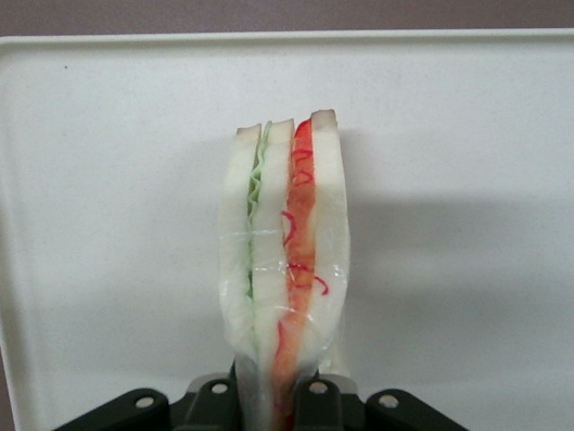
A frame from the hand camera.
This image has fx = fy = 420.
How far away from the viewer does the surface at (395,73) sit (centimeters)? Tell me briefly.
The distance between the lens and the surface at (395,73) is 22.0cm.
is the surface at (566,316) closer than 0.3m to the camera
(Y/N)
Y
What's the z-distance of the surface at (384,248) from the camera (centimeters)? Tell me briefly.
Measured from the camera, the surface at (384,248) is 23.8cm away.
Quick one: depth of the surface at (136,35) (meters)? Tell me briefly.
The surface at (136,35) lies at roughly 0.223m from the camera.
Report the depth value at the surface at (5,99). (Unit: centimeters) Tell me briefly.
The distance from the camera to the surface at (5,99) is 23.7cm.
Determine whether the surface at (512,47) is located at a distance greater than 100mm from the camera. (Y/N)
Y
